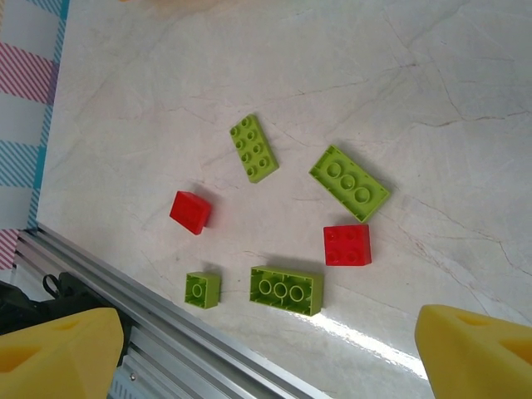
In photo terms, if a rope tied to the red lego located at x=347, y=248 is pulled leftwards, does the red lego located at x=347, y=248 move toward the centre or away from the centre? toward the centre
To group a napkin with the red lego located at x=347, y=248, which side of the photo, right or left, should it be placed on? right
